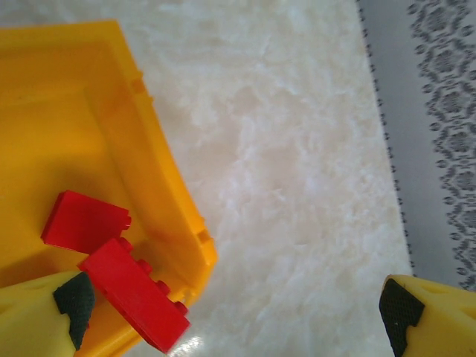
Input: Distance of the orange-yellow bin located at <149, 163> from the gripper fingertips? Use cm. Round it. Just the number.
Output: 10
